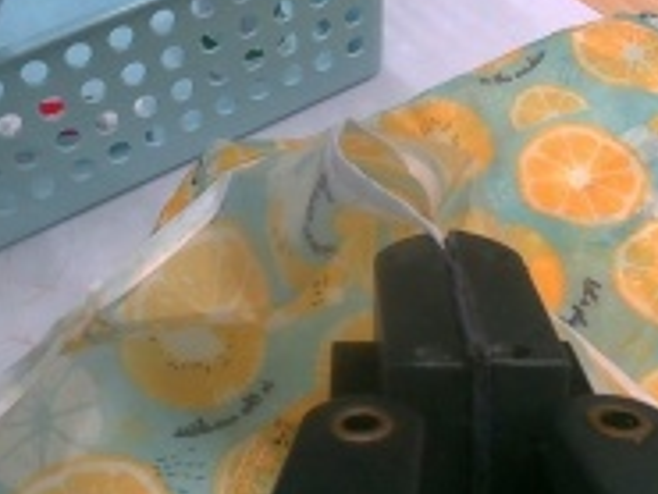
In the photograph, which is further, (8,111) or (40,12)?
(40,12)

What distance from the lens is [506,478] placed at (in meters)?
0.080

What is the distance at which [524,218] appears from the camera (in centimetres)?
28.0

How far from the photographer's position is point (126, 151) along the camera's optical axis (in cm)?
29.1

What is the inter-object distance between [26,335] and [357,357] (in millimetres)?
211

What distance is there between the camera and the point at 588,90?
1.017 ft

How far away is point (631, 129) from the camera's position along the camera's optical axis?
11.74 inches

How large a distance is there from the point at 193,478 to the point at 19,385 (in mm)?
54

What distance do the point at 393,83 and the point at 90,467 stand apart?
7.85 inches

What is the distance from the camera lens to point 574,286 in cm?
26.1

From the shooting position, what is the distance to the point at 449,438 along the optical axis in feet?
0.267

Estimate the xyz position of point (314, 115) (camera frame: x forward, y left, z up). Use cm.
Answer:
(32.5, 0.5, 5.5)

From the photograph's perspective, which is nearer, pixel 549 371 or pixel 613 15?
pixel 549 371

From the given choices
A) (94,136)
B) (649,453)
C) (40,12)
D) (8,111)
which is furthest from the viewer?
(40,12)

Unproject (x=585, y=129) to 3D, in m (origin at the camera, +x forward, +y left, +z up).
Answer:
(0.300, -0.101, 0.046)

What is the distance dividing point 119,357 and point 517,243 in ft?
0.465

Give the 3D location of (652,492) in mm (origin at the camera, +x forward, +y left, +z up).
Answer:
(61, -26, -20)

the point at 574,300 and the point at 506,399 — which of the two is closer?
the point at 506,399

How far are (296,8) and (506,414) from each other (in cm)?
23.0

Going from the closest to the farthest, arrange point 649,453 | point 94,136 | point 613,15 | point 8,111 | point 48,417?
point 649,453
point 48,417
point 8,111
point 94,136
point 613,15

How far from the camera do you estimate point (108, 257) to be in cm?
29.0

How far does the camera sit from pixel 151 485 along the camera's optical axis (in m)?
0.221

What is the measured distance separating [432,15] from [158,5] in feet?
0.514
